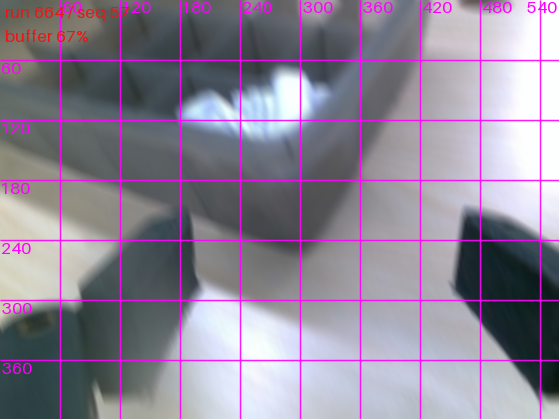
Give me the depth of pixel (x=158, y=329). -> 7.7 cm
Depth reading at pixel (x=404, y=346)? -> 15.5 cm
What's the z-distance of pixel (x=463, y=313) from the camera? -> 16.0 cm
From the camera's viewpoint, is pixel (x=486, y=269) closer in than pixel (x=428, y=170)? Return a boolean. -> true
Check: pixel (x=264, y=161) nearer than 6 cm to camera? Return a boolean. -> false
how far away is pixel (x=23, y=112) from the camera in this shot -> 21.5 cm
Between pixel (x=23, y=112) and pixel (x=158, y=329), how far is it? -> 19.8 cm
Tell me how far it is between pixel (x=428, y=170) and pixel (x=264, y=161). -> 12.6 cm
